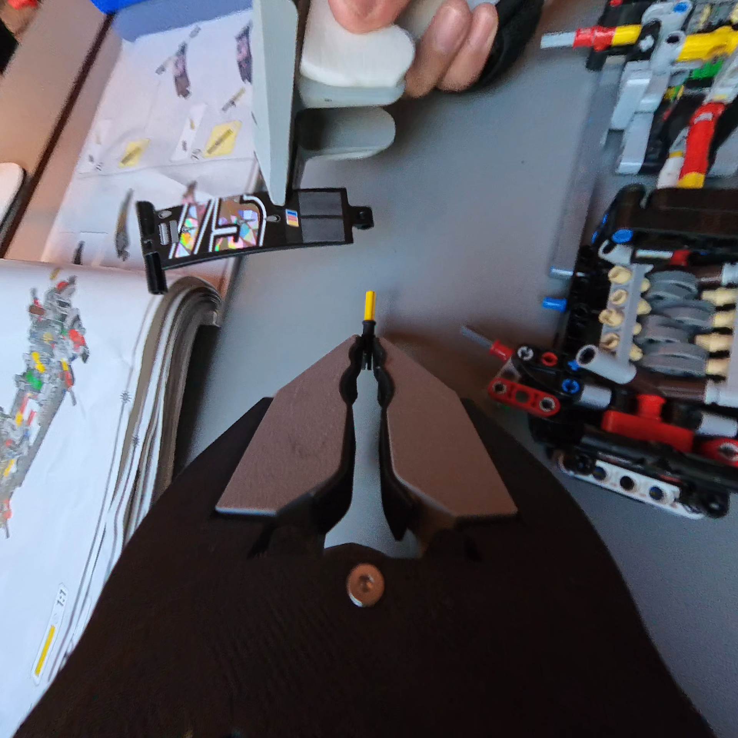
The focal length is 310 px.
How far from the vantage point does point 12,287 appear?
0.182 meters

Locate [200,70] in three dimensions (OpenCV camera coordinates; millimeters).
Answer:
(-139, -246, 256)

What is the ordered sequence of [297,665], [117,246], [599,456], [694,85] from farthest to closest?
1. [117,246]
2. [694,85]
3. [599,456]
4. [297,665]

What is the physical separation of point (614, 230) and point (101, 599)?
0.501 feet

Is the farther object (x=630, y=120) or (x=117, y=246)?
(x=117, y=246)

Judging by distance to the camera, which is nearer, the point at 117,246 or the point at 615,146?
the point at 615,146

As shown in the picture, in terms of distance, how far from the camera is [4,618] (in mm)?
172

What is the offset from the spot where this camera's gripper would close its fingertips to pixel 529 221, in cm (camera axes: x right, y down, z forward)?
(8.0, -5.8, 0.1)

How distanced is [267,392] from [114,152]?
0.266 meters

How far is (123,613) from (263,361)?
0.441 ft

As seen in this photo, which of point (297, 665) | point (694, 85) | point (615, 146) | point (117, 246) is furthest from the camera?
point (117, 246)

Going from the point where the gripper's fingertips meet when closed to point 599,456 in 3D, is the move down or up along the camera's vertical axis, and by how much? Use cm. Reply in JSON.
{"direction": "down", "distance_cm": 4.3}

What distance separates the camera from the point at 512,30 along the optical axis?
0.147 metres

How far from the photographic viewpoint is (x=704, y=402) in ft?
0.297

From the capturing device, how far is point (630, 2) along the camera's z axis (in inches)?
5.74

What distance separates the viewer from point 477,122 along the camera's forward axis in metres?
0.175

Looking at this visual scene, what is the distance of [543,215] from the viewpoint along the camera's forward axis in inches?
6.00

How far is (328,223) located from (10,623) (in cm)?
27.2

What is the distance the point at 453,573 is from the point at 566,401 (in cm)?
8.1

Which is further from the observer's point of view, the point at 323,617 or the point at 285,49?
the point at 285,49

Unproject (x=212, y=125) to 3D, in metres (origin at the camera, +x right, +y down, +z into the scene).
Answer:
(-0.118, -0.184, 0.234)

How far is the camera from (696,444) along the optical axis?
96 mm

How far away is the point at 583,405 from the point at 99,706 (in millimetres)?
128

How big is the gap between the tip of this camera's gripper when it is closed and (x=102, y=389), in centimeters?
13.9

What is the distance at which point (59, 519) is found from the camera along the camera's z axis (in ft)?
0.546

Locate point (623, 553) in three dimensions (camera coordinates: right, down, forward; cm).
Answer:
(9.3, 6.7, 11.3)

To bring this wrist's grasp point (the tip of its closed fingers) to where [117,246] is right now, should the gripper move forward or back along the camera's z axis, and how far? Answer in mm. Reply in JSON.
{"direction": "forward", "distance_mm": 77}
